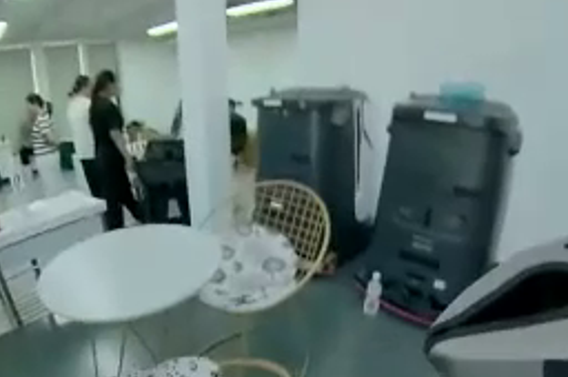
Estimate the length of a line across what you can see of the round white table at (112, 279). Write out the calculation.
True size ≈ 47.6 cm
Endpoints: (46, 303), (217, 242)
Size in pixels = √((217 − 46)² + (303 − 242)²) = 182 px
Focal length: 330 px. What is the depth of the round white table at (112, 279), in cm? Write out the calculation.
Distance from the camera = focal length × true size / size in pixels = 330 × 47.6 / 182 = 86.3 cm
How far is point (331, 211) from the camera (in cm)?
188.9
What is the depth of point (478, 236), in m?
1.30
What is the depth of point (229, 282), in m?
1.11
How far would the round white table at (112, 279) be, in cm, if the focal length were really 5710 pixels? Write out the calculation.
Distance from the camera = focal length × true size / size in pixels = 5710 × 47.6 / 182 = 1493.4 cm
